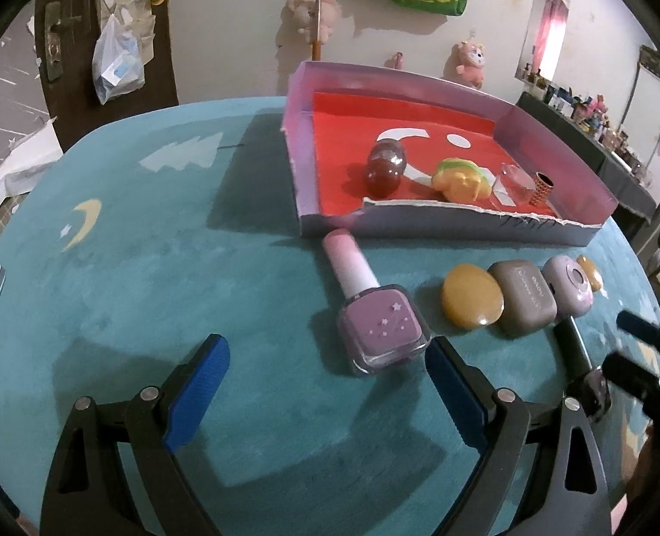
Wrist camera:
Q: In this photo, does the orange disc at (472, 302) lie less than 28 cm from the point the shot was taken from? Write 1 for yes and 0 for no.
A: 1
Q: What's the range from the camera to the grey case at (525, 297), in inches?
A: About 4.8 in.
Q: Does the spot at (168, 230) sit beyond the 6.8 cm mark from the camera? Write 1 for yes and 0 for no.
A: 1
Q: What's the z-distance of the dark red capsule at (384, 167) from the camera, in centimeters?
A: About 16.7 cm.
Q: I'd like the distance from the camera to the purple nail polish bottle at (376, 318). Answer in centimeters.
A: About 11.2 cm.
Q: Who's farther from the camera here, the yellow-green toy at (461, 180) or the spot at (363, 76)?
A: The spot at (363, 76).
